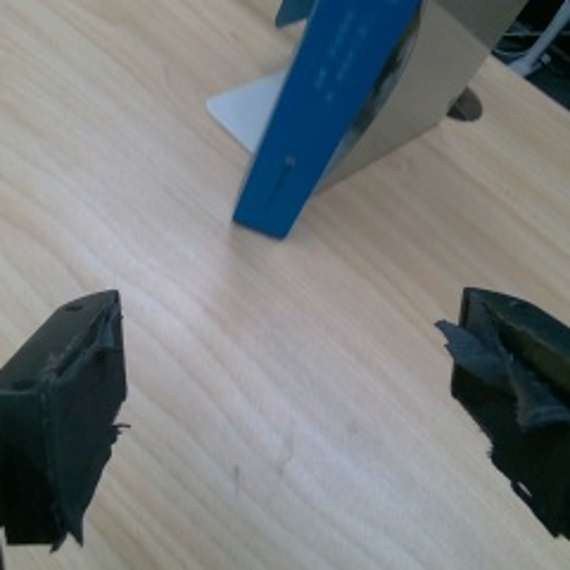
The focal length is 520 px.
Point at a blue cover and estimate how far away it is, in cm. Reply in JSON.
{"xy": [357, 29], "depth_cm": 16.1}
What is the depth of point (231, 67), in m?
0.315
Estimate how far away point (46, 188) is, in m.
0.235
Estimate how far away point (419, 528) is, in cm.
19.8
